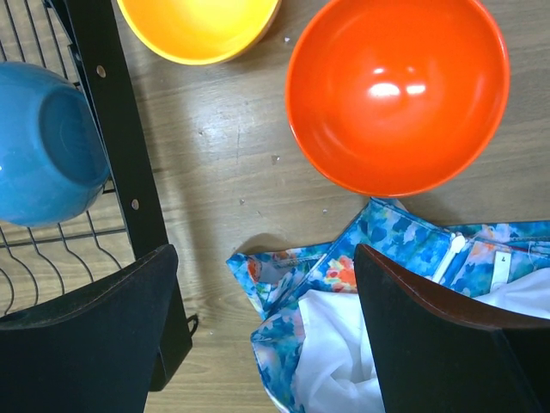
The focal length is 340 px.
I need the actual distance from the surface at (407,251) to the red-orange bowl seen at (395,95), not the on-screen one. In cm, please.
10

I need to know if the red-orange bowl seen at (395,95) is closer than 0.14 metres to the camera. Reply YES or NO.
NO

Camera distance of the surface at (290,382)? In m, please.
0.24

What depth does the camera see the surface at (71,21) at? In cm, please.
21

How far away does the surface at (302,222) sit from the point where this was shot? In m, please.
0.29

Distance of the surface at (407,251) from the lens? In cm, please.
23

